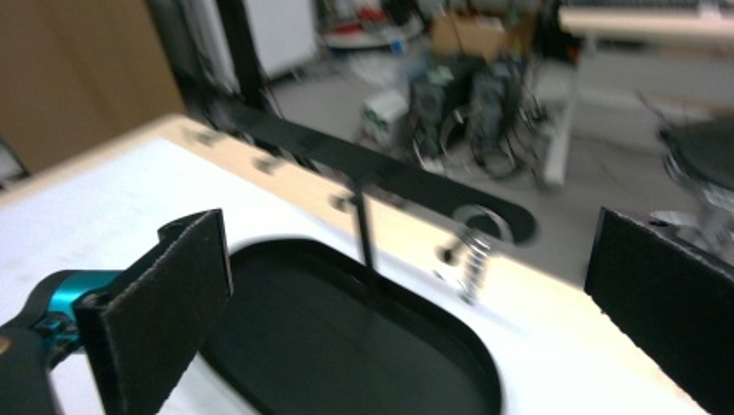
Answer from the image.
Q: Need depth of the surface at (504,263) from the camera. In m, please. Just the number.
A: 0.43
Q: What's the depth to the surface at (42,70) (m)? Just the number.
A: 1.50
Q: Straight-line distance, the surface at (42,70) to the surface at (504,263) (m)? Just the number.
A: 1.91
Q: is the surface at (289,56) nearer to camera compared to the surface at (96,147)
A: no
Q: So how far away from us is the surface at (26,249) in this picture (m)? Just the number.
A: 0.46
